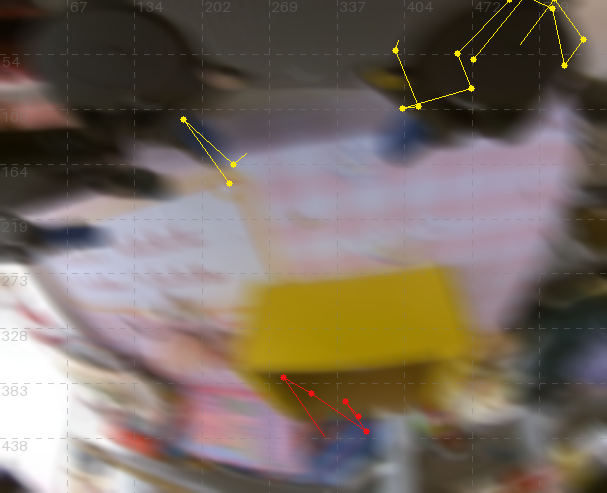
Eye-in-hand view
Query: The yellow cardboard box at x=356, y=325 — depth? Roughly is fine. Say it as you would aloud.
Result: eleven inches
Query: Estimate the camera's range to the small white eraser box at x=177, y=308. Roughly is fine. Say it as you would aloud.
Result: fifteen inches
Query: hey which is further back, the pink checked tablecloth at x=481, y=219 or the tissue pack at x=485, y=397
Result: the tissue pack
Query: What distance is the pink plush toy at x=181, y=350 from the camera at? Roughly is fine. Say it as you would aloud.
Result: sixteen inches
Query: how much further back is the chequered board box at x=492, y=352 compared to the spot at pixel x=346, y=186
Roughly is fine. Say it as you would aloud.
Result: four inches
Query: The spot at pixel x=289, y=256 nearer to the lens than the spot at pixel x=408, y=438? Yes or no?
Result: yes
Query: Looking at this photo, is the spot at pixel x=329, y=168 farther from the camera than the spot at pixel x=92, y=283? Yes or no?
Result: no
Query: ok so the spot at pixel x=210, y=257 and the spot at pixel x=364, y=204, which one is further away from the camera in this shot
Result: the spot at pixel x=210, y=257
